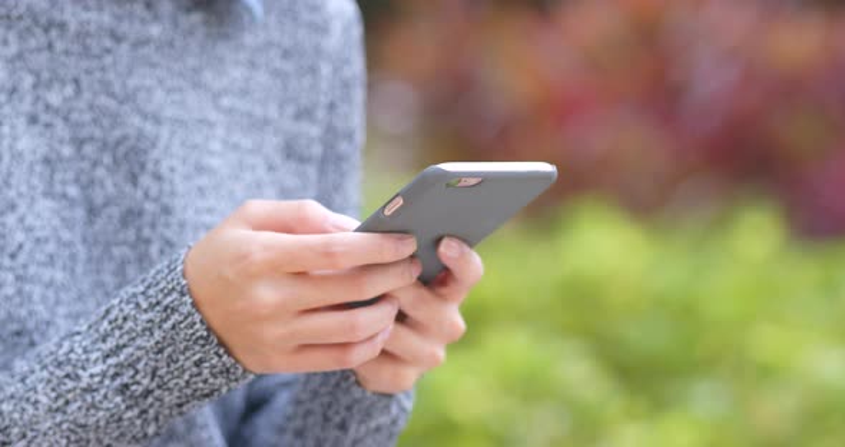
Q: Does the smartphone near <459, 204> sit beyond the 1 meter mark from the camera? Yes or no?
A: no
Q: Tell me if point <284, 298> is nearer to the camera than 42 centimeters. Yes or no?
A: no
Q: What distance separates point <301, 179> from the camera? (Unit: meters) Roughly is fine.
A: 1.05 meters
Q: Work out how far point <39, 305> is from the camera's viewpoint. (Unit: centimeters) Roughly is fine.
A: 91 centimeters
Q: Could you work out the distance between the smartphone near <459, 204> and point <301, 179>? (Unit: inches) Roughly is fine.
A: 8 inches
